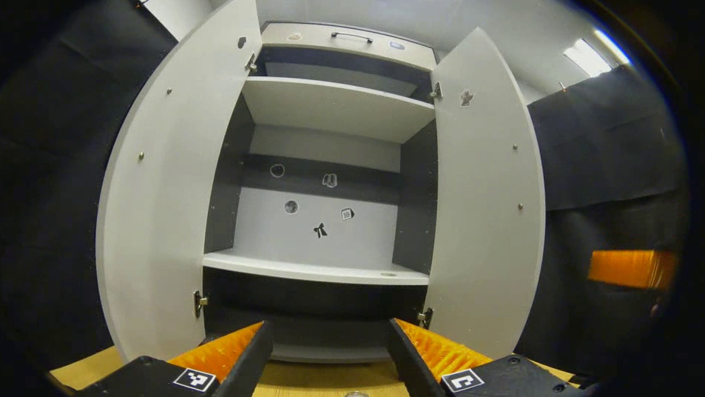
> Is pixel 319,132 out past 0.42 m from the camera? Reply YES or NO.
YES
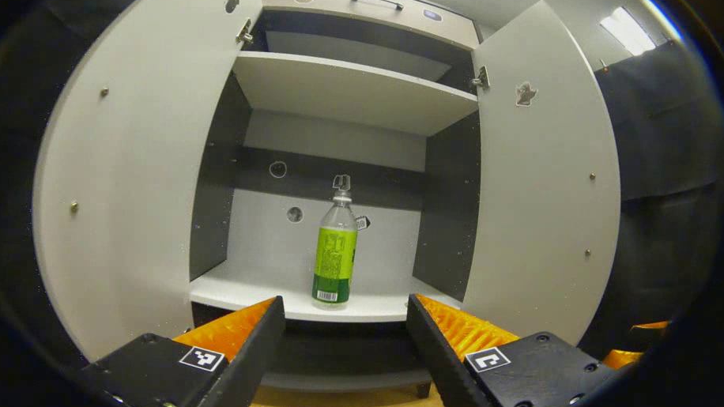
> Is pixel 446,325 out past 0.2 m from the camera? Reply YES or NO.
NO
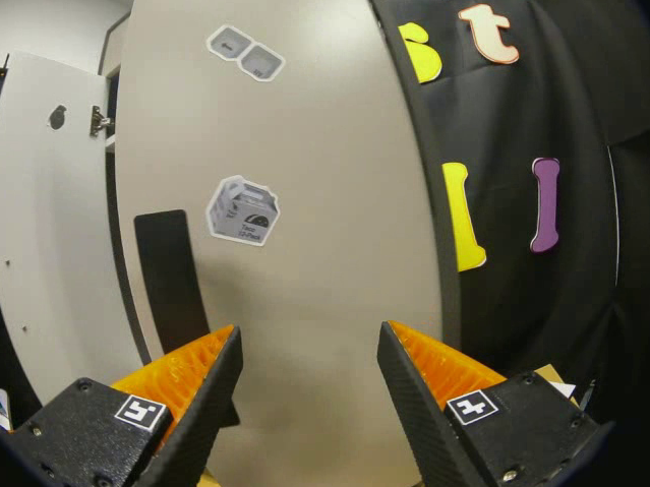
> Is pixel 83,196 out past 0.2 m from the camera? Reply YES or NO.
YES
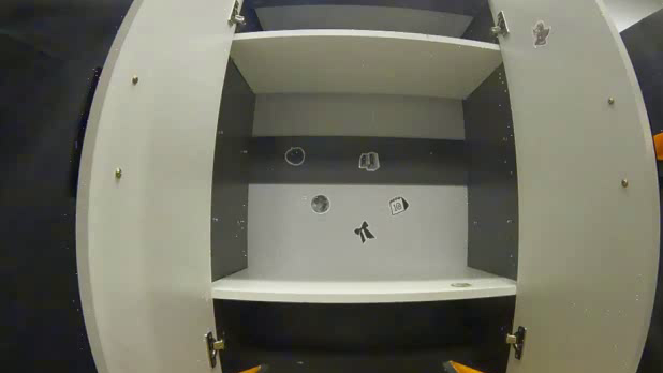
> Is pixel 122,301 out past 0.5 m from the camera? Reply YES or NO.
NO
